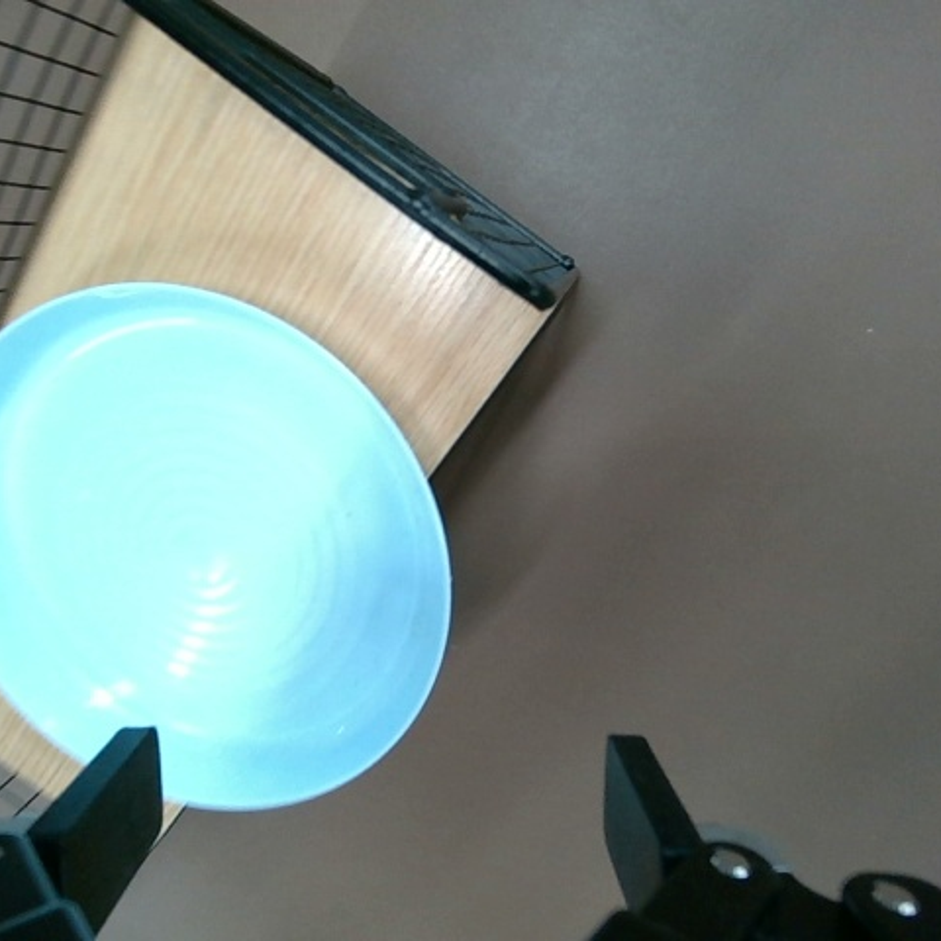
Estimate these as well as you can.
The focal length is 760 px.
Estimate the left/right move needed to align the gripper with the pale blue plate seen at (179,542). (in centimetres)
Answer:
left 8 cm
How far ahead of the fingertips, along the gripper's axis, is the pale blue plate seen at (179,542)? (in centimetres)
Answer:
11 cm
